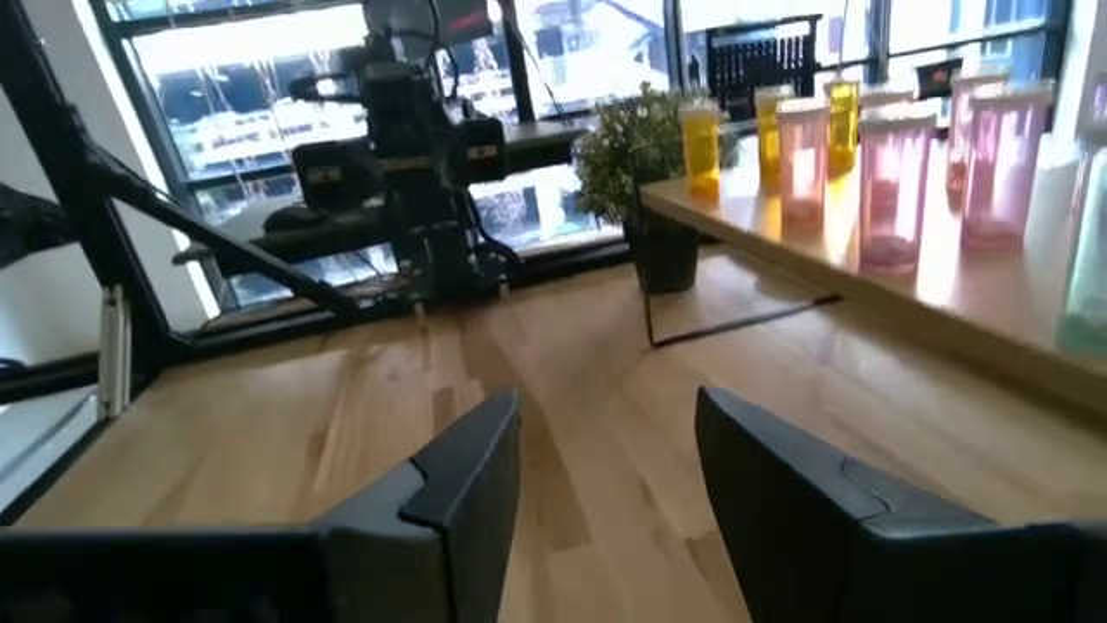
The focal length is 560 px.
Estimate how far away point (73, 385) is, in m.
0.651
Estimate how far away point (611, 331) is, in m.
0.569
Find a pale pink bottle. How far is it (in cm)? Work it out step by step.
Location: (1012, 104)
Endpoints: (1000, 245), (1013, 85)
Size in the image = sqrt((1013 - 1000)^2 + (245 - 85)^2) = 161 px
Real size ≈ 6.5 cm
Distance from the camera = focal length * real size / size in the image = 560 * 6.5 / 161 = 22.6 cm
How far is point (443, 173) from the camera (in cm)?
53.3
